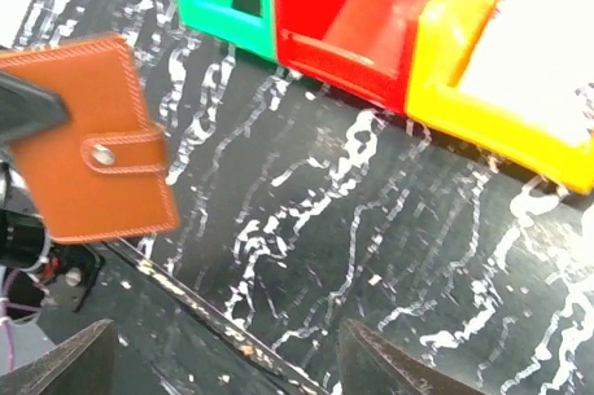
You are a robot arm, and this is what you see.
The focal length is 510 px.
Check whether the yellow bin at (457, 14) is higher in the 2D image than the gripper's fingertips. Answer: yes
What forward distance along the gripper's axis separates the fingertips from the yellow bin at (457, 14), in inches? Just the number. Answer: 8.8
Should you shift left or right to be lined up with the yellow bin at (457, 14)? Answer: right
